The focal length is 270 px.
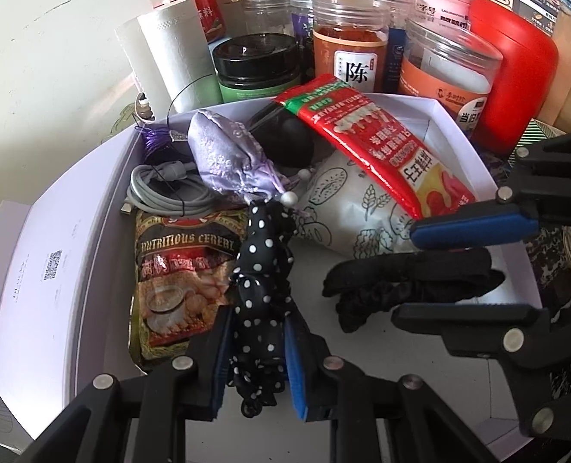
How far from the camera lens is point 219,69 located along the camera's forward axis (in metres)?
0.182

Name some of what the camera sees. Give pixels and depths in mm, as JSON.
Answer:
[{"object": "paper roll", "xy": [172, 53], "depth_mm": 163}, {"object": "white printed bag", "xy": [348, 217], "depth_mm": 132}, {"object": "lilac pouch", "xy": [228, 152], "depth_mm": 130}]

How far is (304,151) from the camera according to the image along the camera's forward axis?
16.0 centimetres

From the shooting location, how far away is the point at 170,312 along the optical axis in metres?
0.114

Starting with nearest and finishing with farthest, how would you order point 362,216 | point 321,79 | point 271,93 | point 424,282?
point 424,282 → point 362,216 → point 321,79 → point 271,93

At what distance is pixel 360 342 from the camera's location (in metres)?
0.134

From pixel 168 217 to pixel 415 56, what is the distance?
211 mm

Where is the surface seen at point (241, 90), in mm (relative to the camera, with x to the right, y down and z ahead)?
(-32, -113, 188)

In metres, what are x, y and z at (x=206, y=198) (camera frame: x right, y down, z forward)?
(-0.044, -0.019, 0.142)

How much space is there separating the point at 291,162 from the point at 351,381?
0.131 meters

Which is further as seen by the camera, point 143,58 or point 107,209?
point 143,58

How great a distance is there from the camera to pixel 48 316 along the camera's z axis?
95 millimetres

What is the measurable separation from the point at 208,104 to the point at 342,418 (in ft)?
0.802

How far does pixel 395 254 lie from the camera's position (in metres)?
0.119

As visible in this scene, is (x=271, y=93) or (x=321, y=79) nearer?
(x=321, y=79)

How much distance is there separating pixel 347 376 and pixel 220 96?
0.773 feet

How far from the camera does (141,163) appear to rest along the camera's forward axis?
0.154m

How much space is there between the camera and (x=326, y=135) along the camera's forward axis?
0.129 meters
